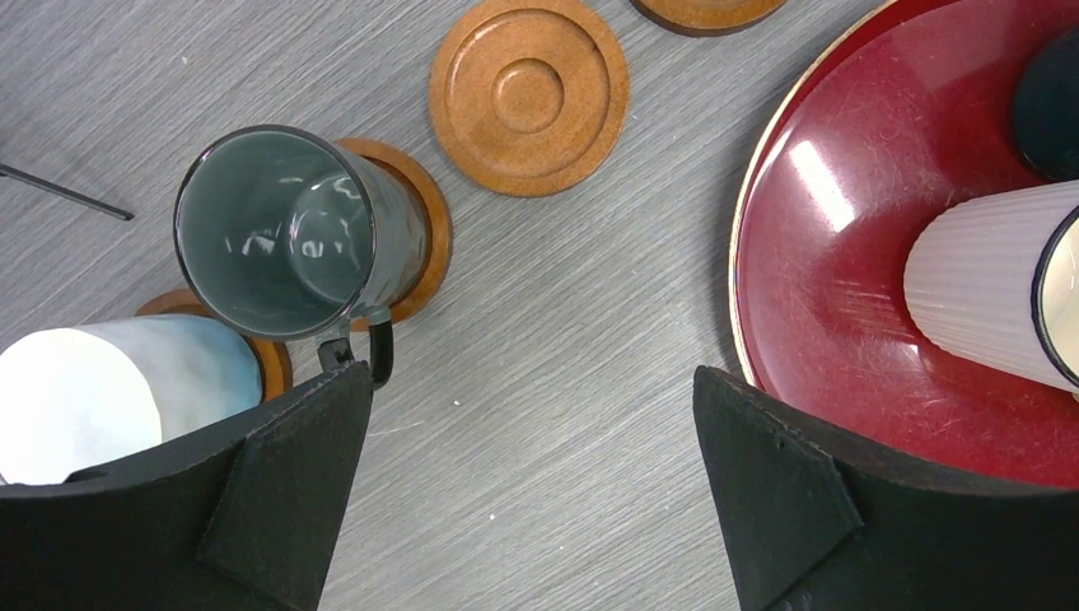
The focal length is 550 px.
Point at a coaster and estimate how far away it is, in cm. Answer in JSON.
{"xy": [529, 73], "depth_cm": 29.8}
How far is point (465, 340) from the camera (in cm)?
32.3
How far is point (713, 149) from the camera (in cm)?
29.9
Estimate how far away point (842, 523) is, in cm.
7.6
